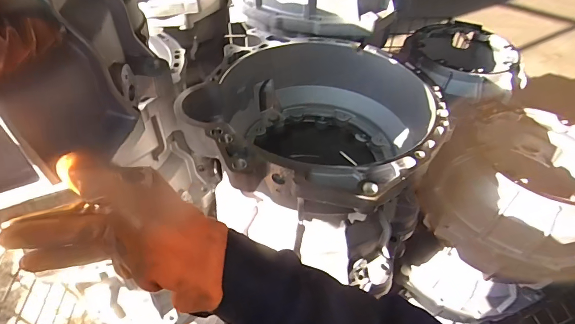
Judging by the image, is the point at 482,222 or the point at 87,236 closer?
the point at 87,236

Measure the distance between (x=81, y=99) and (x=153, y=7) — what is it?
394 mm

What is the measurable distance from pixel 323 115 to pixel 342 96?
0.046 meters

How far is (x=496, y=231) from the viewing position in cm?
56.0

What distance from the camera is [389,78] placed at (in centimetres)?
55.3

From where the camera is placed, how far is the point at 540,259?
1.790 feet

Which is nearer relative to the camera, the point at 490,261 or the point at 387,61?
the point at 387,61

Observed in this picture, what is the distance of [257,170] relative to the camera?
14.35 inches

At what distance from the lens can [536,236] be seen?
0.522 m

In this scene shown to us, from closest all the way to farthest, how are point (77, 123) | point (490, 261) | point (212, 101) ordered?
point (77, 123) < point (212, 101) < point (490, 261)

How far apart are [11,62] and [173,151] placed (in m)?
0.378

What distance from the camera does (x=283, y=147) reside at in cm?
74.6

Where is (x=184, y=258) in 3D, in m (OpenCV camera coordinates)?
(-0.072, 0.067, 0.241)

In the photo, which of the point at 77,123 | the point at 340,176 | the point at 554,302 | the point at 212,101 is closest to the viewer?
the point at 77,123

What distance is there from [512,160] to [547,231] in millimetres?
351

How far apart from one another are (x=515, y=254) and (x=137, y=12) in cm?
65.0

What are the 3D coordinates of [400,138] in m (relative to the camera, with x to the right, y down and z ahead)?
(0.176, -0.036, 0.539)

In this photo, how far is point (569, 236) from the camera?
533 mm

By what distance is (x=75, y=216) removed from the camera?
10.85 inches

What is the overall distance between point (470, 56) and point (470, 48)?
0.022 m

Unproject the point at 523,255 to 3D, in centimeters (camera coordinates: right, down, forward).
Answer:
(38.2, 15.2, 55.4)

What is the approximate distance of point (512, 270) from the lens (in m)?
0.594
